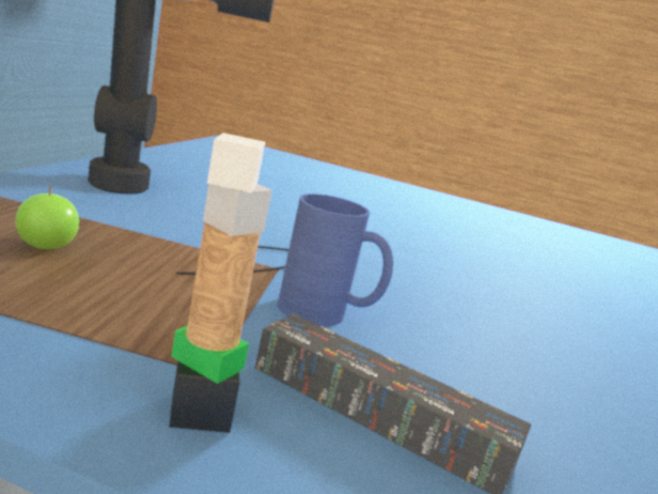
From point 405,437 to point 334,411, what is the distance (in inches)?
2.23

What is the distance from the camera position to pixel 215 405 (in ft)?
1.28

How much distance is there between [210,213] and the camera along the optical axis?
362mm

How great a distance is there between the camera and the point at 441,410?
0.42m

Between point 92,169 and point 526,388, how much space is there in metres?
0.64

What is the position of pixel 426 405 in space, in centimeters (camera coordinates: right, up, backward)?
(6.7, -10.9, -41.8)

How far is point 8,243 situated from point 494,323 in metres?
0.53

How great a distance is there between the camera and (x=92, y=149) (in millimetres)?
1363

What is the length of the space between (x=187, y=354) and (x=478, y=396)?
267 mm

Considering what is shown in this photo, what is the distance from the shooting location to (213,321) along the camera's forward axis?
370mm

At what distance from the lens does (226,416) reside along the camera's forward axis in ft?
1.29

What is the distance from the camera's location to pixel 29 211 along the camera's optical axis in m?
0.58

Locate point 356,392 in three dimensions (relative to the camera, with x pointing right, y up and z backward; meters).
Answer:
(0.019, -0.106, -0.441)

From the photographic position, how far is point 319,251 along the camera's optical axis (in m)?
0.56

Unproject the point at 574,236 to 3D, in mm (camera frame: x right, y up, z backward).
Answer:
(490, 20, -1244)

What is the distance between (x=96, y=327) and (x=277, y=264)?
0.27 meters

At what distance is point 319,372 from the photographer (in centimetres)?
45.4
